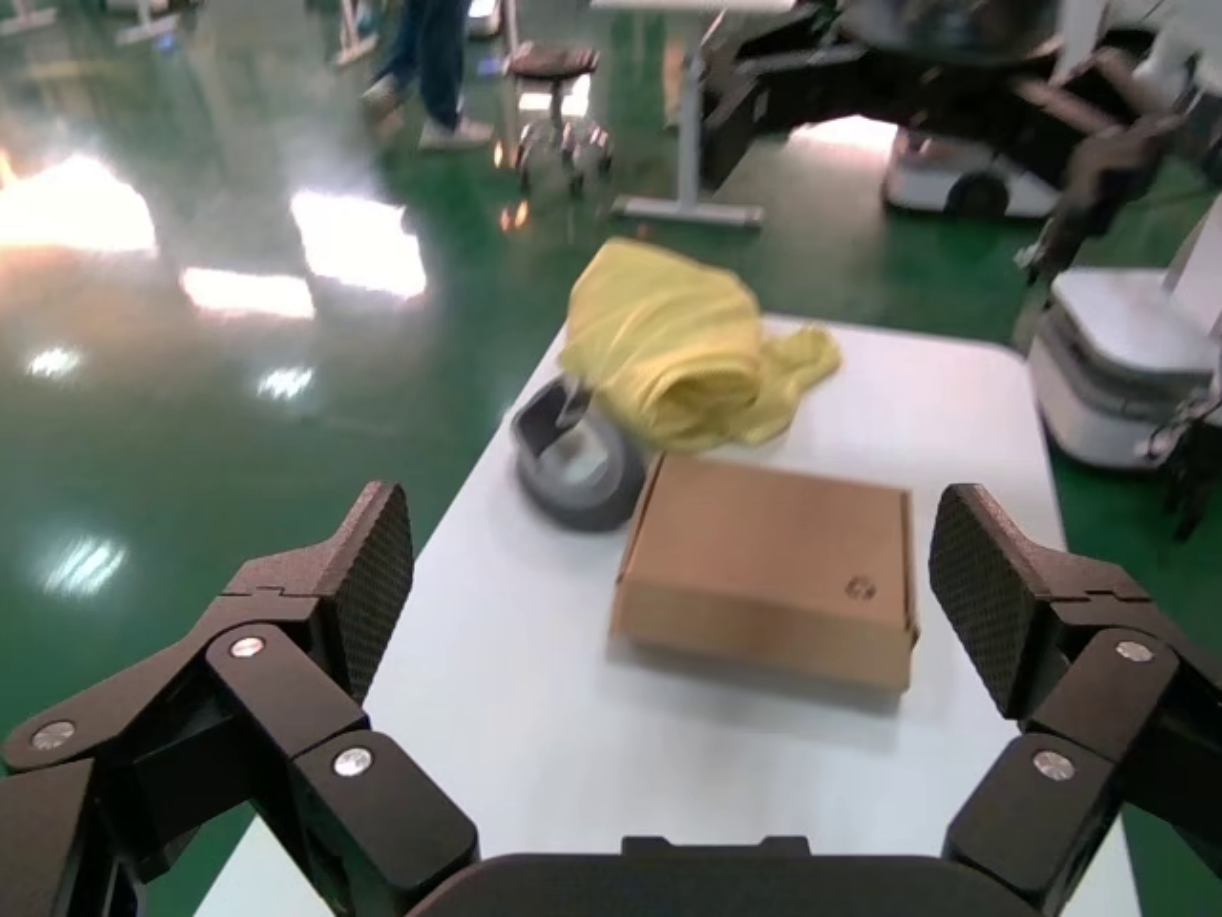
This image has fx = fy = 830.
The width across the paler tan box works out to 23 cm.
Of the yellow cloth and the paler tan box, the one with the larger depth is the yellow cloth.
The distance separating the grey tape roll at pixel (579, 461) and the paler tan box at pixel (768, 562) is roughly 22 cm.
